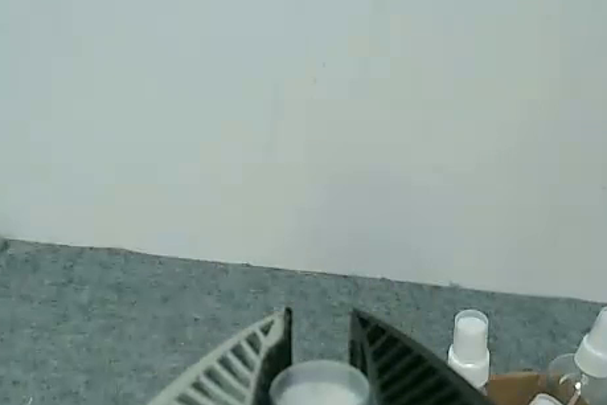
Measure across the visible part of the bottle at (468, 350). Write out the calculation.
True size ≈ 2.1 cm
Edges: (448, 350), (487, 350)
Apparent size = 487 - 448 = 39 px
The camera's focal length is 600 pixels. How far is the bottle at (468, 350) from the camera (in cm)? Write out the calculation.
Distance from the camera = focal length · true size / apparent size = 600 · 2.1 / 39 = 32.3 cm
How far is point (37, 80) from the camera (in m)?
0.45
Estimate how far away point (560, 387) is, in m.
0.43
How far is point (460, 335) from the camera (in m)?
0.33
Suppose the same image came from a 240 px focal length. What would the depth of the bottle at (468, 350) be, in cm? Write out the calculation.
Distance from the camera = focal length · true size / apparent size = 240 · 2.1 / 39 = 12.9 cm
